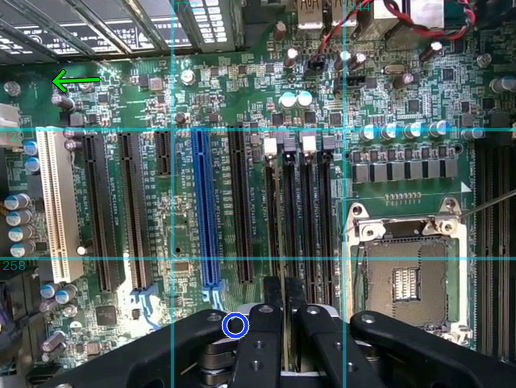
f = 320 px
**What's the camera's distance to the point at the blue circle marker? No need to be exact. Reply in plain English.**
Roughly 11 centimetres from the viewpoint.

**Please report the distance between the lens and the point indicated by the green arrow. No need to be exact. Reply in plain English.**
Approximately 18 centimetres.

